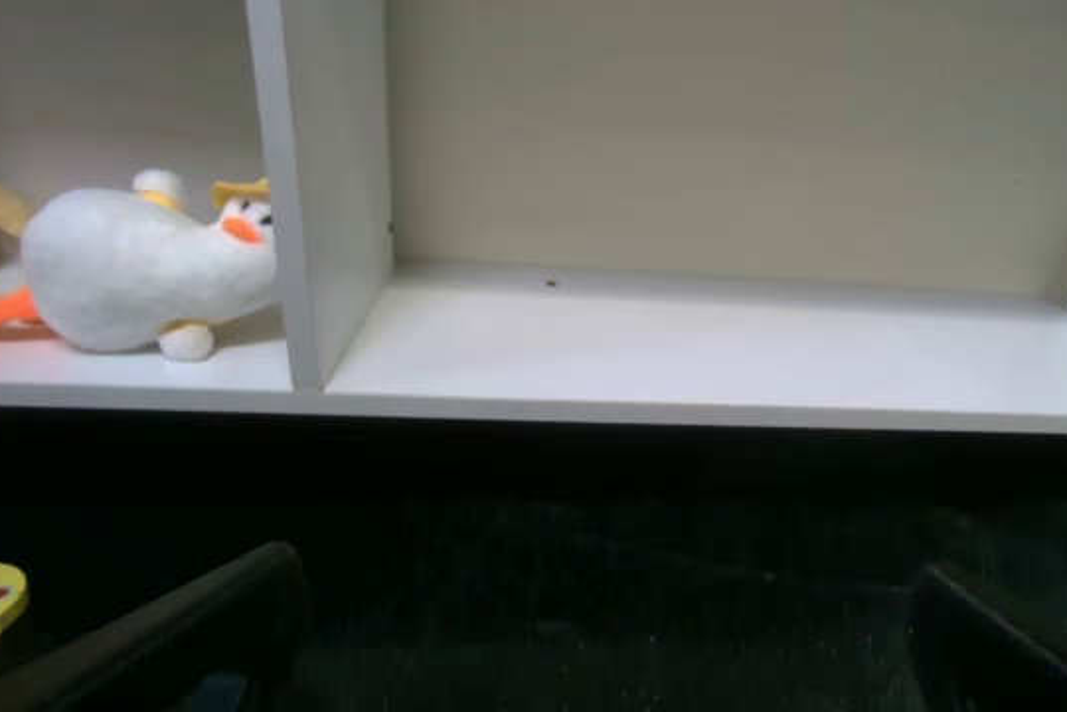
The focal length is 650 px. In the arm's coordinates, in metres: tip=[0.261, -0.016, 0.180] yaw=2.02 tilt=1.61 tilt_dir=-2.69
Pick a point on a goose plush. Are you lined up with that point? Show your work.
Goose plush: pixel (141, 275)
Going straight down, the gripper lands: below the image
Gap right in the image ~ -0.214 m
Gap up in the image ~ 0.195 m
Image right, in the arm's axes = (cos(yaw), sin(yaw)) = (cos(2.02), sin(2.02)) = (-0.434, 0.901)
Image up, in the arm's axes = (-sin(yaw), cos(yaw)) = (-0.901, -0.434)
Move = gap right * image right + gap up * image up = -0.214 * (-0.434, 0.901) + 0.195 * (-0.901, -0.434) = (-0.083, -0.277) m
New position = tip + move = (0.261, -0.016) + (-0.083, -0.277) = (0.178, -0.293) m
Length of the move = sqrt((-0.083)**2 + (-0.277)**2) = 0.289 m
Lined up (within 0.02 m)? 0.289 >= 0.02, so no
